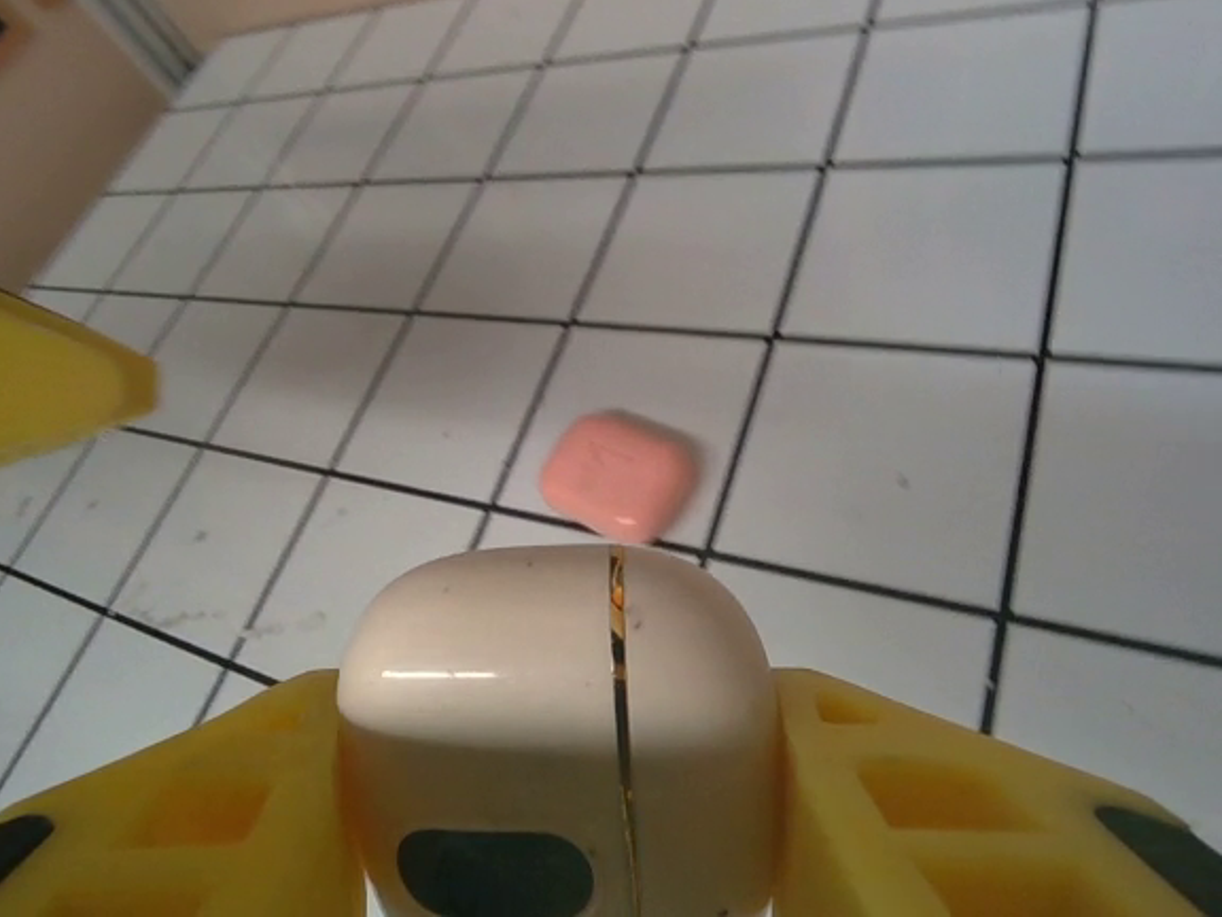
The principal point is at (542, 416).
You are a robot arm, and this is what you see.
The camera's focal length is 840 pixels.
Write the position of the tile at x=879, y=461 relative to the camera as x, y, z, in mm, using the axes x forward, y left, z up. -> (306, -124, -17)
